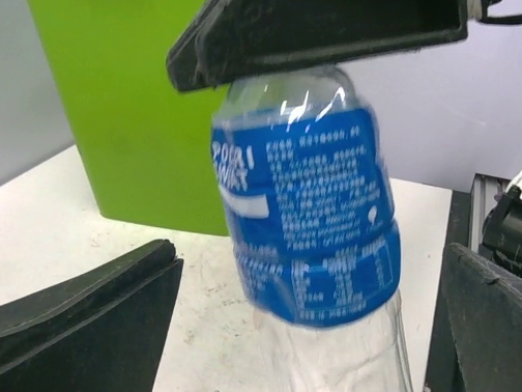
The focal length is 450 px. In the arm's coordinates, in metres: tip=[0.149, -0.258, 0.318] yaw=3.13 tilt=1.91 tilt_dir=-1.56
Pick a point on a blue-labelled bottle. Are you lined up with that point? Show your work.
Blue-labelled bottle: at (296, 147)
Spot straight below the gripper: (307, 250)
Error right in the image ~ -0.005 m
Error up in the image ~ -0.002 m
Image right, in the arm's axes = (cos(yaw), sin(yaw)) = (cos(3.13), sin(3.13)) = (-1.000, 0.012)
Image up, in the arm's axes = (-sin(yaw), cos(yaw)) = (-0.012, -1.000)
Move = error right * image right + error up * image up = -0.005 * (-1.000, 0.012) + (-0.002) * (-0.012, -1.000) = (0.005, 0.002) m
Goal = tip + move = (0.149, -0.258) + (0.005, 0.002) = (0.154, -0.256) m
Length of the move = sqrt(0.005**2 + 0.002**2) = 0.005 m
Lined up (within 0.02 m)? 0.005 < 0.02, so yes
